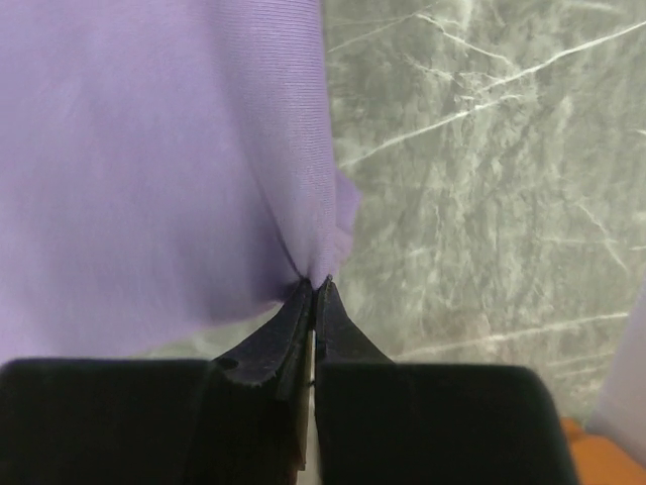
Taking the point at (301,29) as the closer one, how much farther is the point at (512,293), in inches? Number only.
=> 4.7
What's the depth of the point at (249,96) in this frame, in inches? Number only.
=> 6.0
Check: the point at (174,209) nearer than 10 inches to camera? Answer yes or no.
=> yes
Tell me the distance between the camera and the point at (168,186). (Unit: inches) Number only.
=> 6.3
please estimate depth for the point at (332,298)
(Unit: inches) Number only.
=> 4.9
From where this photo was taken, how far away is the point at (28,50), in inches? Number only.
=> 4.8
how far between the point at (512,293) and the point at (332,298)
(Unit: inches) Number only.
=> 7.2
